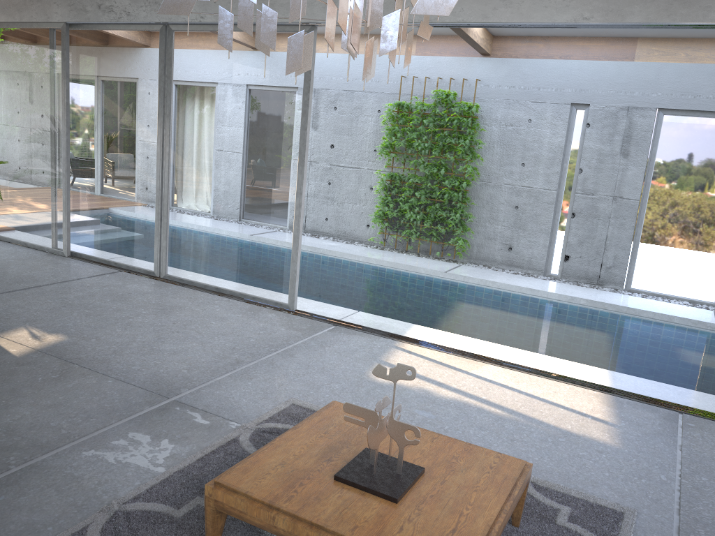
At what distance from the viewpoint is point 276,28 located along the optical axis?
1593 mm

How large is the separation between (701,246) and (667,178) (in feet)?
3.26

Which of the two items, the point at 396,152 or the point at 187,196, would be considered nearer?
the point at 187,196

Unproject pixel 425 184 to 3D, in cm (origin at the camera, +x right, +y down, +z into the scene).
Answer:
(104, -128, 949)

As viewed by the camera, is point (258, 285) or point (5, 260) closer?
point (258, 285)

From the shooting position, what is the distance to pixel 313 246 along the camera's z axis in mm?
9821

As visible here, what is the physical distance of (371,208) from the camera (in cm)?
1028

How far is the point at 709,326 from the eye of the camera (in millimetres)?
7319

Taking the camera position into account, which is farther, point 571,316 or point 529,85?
point 529,85

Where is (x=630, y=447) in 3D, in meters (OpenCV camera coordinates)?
(1.75, 1.15, 3.97)

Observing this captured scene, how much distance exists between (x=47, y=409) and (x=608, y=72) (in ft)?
25.6

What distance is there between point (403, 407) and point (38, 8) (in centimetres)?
634

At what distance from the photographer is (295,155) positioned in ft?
19.6

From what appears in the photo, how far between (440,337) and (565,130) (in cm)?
438

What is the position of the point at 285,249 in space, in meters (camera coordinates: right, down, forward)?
(-0.72, -0.18, 6.19)

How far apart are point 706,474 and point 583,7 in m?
3.25

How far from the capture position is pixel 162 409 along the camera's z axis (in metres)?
3.88

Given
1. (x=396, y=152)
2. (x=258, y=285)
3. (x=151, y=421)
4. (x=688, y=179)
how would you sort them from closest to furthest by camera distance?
1. (x=151, y=421)
2. (x=258, y=285)
3. (x=688, y=179)
4. (x=396, y=152)

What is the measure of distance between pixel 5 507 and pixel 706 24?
501 centimetres

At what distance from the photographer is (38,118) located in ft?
24.7

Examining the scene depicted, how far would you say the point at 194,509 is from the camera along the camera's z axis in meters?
2.90

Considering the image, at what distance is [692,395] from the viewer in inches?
196

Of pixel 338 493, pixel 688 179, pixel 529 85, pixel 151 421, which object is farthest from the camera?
pixel 529 85
